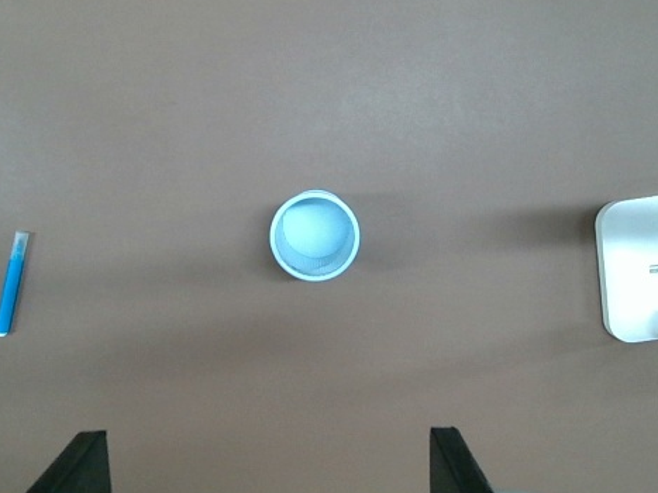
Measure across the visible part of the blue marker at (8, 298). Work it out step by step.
Actual span ≈ 13.2 cm
Edge pixels: (1, 336), (22, 231)
Span in pixels = √((22 − 1)² + (336 − 231)²) = 107 px
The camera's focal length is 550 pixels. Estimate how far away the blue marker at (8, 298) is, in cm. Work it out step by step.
Depth = focal length × actual span / span in pixels = 550 × 13.2 / 107 = 67.9 cm
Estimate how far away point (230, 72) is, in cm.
62.2
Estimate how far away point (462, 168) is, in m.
0.630
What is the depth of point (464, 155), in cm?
62.8
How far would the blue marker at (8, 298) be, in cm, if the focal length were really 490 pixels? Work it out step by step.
Depth = focal length × actual span / span in pixels = 490 × 13.2 / 107 = 60.4 cm
